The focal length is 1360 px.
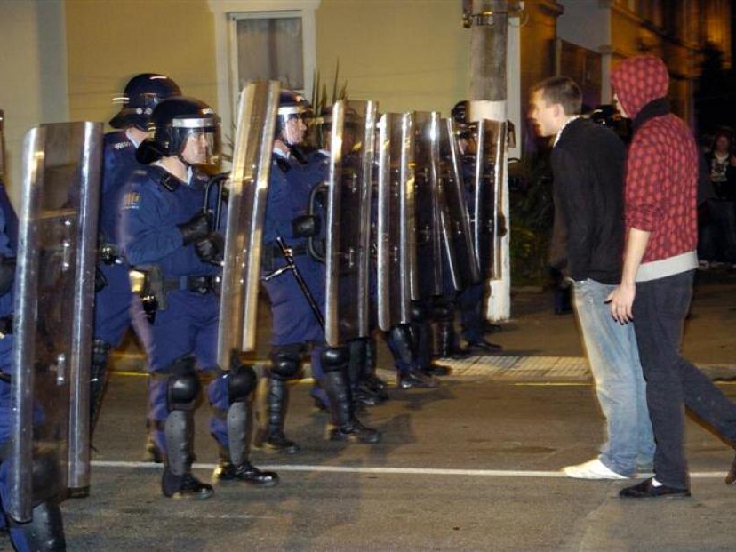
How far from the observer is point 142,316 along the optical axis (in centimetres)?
686

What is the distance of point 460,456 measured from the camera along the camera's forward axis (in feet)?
24.5

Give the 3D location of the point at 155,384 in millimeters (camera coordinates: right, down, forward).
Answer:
(-1040, 530, 6655)

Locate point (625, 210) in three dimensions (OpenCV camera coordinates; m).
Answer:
(1.18, -0.30, 6.27)

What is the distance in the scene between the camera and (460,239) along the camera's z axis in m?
9.78

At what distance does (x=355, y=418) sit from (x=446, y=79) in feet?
24.1

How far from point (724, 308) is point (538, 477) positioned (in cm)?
710

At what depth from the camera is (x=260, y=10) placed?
14939mm

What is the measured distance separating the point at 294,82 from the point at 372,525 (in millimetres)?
9696

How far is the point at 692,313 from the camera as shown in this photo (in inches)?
519

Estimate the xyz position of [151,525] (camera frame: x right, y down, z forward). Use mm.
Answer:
(-993, 1146, 6249)

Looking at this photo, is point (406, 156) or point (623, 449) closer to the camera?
point (623, 449)

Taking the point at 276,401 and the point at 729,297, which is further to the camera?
the point at 729,297

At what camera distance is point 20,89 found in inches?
585

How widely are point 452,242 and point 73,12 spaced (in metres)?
7.08

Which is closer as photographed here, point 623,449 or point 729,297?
point 623,449

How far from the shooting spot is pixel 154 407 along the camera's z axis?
671 centimetres

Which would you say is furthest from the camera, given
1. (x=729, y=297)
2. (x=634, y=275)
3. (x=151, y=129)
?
(x=729, y=297)

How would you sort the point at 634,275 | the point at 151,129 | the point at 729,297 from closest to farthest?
the point at 634,275
the point at 151,129
the point at 729,297

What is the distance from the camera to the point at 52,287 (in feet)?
15.4

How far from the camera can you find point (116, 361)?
1129 cm

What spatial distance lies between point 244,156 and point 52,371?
6.10 feet

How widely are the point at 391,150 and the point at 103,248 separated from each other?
2078mm
